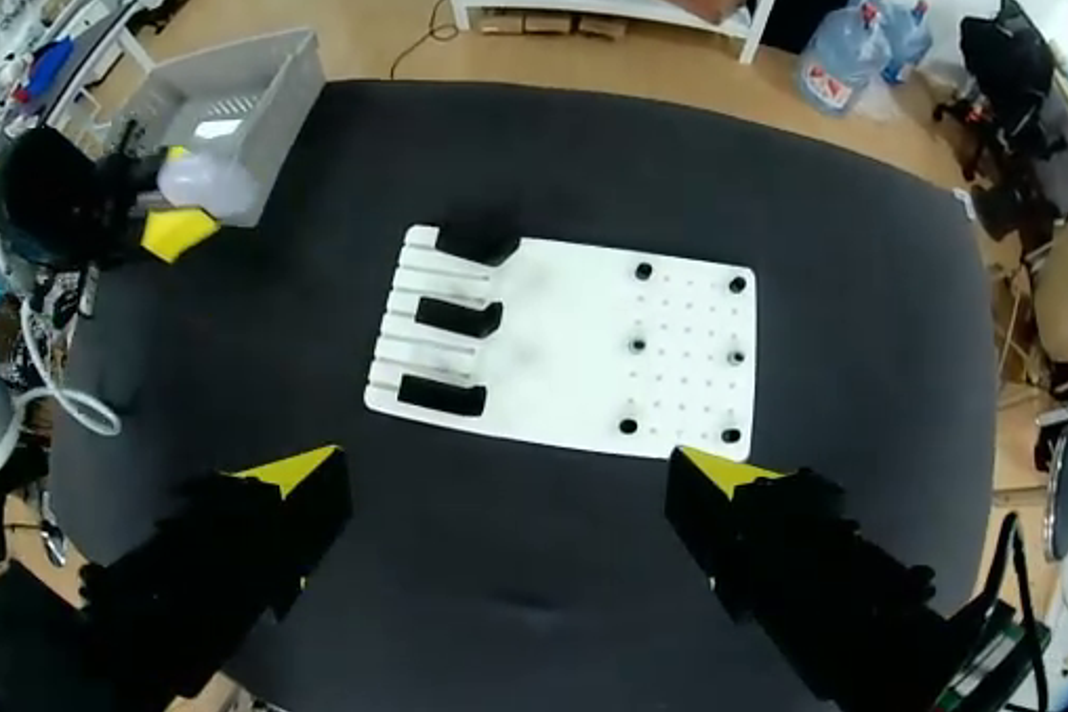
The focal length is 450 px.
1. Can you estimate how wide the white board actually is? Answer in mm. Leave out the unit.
155
